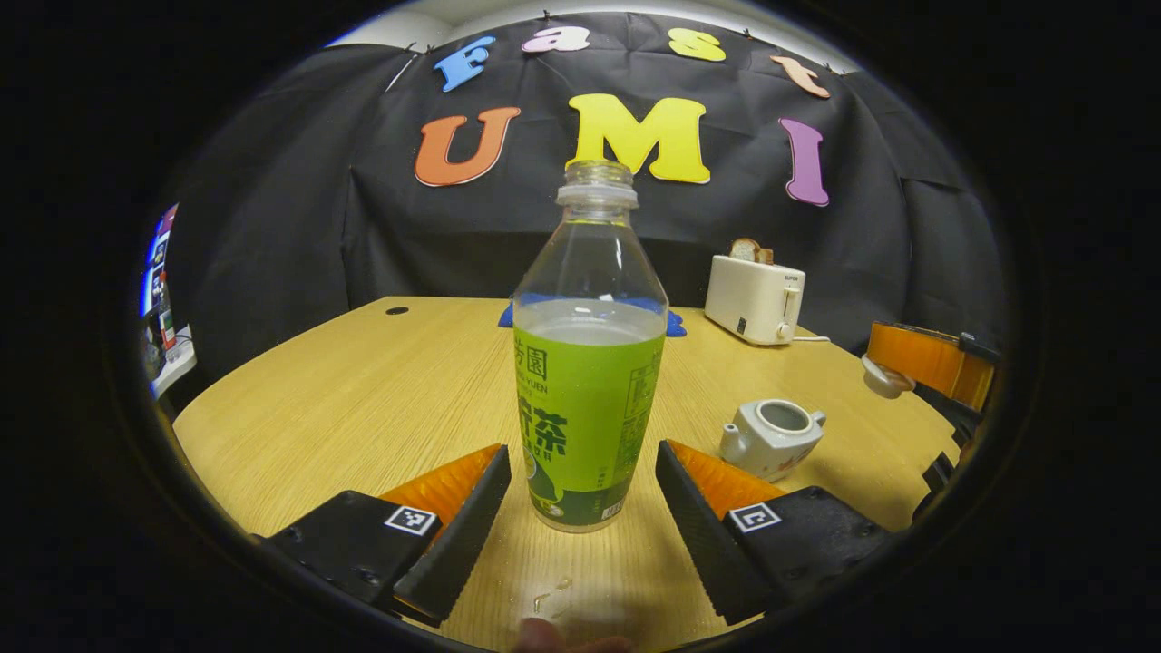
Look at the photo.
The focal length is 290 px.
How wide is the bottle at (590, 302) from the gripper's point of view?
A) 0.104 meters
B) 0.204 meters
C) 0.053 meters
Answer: C
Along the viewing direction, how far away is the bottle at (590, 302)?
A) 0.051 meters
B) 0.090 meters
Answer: B
